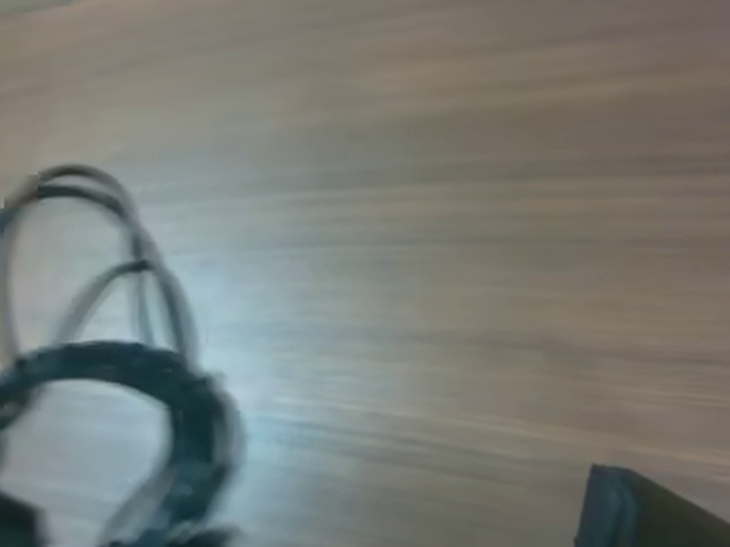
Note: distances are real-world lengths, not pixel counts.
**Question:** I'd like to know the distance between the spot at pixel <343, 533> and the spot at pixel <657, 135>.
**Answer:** about 10.7 in

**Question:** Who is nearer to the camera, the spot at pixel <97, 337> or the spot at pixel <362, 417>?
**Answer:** the spot at pixel <362, 417>

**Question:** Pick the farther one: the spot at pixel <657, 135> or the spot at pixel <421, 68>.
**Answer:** the spot at pixel <421, 68>

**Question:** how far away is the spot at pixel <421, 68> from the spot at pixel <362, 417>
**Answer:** about 9.2 in

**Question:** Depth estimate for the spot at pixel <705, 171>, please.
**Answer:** about 14.8 in

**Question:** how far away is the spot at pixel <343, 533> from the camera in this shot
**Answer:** about 14.5 in

